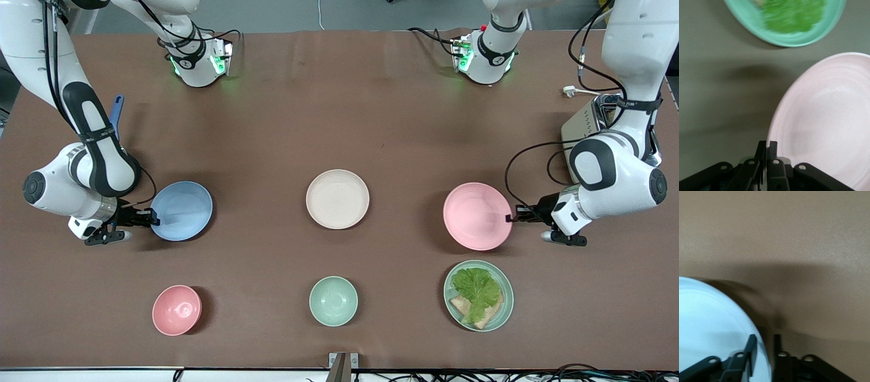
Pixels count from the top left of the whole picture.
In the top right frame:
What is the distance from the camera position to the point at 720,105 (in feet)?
0.747

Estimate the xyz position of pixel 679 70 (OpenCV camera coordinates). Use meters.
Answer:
(-0.119, -0.031, 0.201)

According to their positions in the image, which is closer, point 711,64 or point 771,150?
point 771,150

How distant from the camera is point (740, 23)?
8.65 inches

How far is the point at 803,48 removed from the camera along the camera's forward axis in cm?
26.6

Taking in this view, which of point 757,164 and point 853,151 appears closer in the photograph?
point 757,164

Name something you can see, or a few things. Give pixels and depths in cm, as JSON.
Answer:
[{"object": "pink plate", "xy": [842, 119], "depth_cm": 18.5}]

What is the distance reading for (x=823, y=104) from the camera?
17.3 centimetres

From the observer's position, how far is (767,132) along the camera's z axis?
264 mm

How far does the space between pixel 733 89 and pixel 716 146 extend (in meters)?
0.089

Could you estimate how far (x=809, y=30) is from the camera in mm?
250

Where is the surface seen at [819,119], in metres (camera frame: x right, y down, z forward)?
(0.051, 0.027, 0.176)

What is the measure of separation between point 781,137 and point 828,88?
7.2cm

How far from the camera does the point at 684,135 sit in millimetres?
216

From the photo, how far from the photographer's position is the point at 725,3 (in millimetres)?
208

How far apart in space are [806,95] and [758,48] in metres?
0.116

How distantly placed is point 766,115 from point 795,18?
152mm
